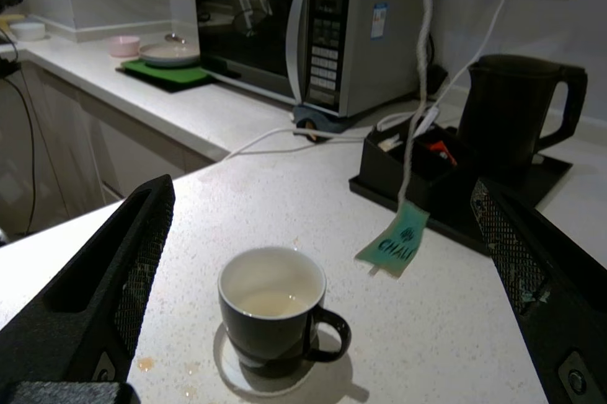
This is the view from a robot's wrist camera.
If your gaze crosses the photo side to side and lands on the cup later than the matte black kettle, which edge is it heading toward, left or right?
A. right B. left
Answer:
B
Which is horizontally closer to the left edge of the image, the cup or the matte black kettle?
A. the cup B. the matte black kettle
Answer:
A
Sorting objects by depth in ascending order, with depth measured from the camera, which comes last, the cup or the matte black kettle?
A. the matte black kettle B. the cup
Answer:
A
